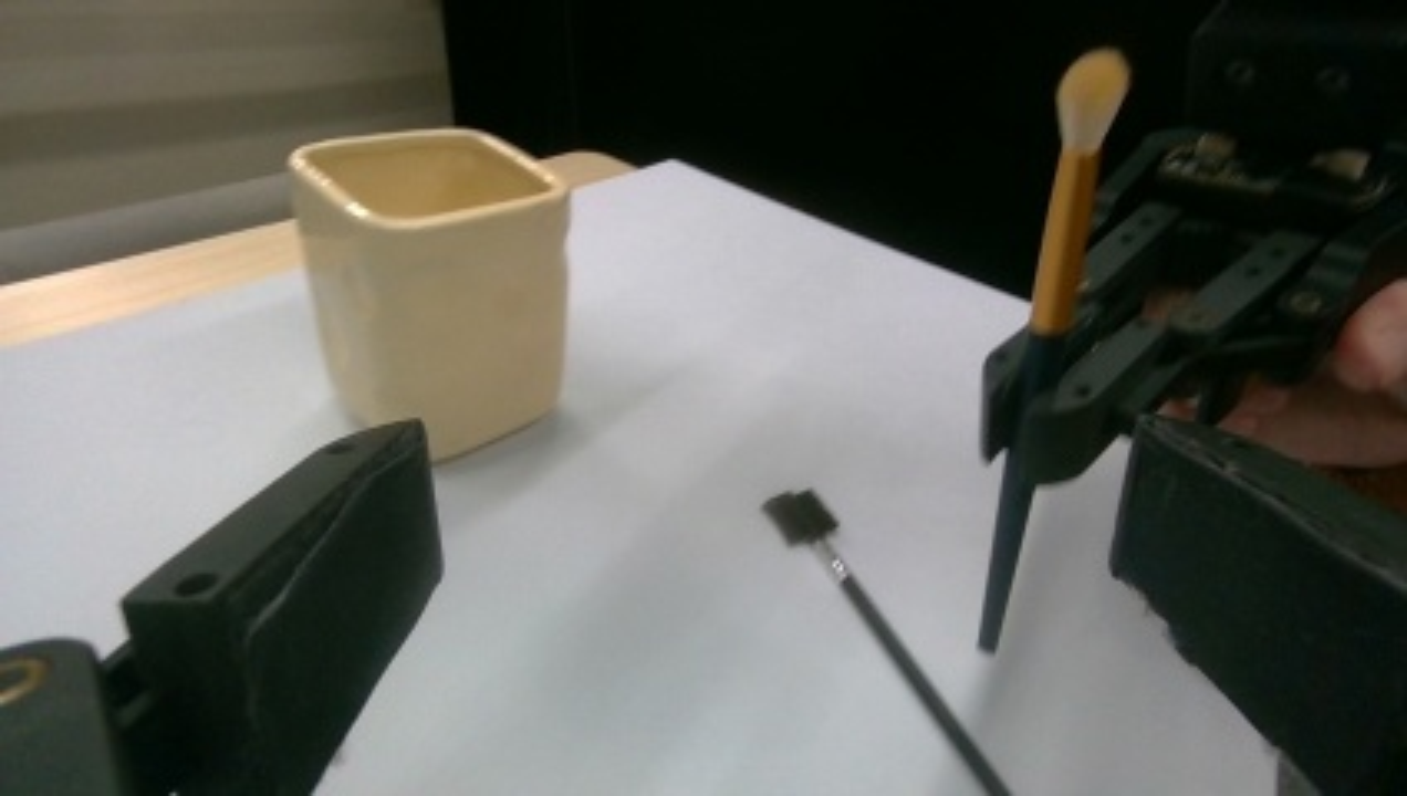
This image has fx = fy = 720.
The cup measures 0.093 m across.
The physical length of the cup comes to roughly 0.134 m.
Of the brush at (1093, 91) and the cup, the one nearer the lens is the brush.
